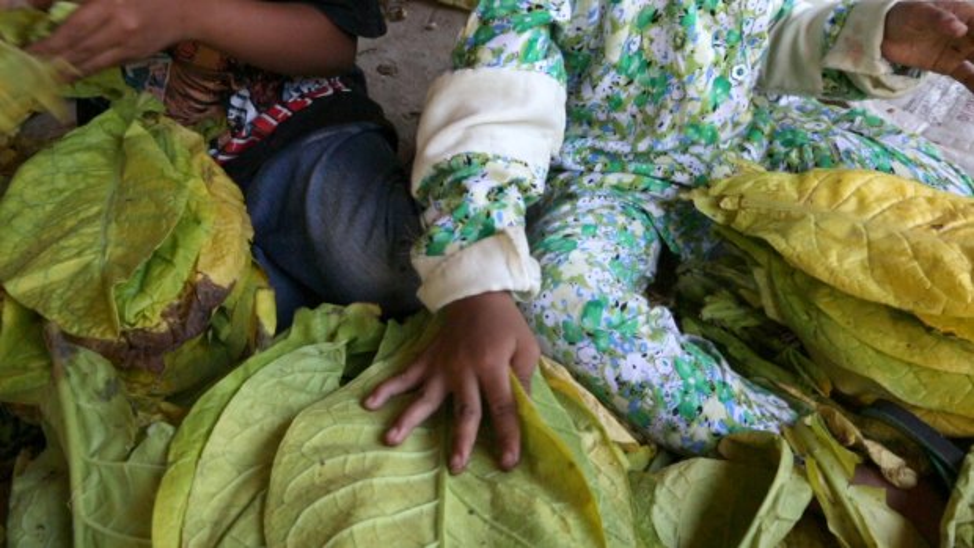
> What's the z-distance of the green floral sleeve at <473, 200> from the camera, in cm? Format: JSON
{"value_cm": 96.5}
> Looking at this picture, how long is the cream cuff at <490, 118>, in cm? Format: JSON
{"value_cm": 10.9}
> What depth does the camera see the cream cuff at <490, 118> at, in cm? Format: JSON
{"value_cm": 99.6}
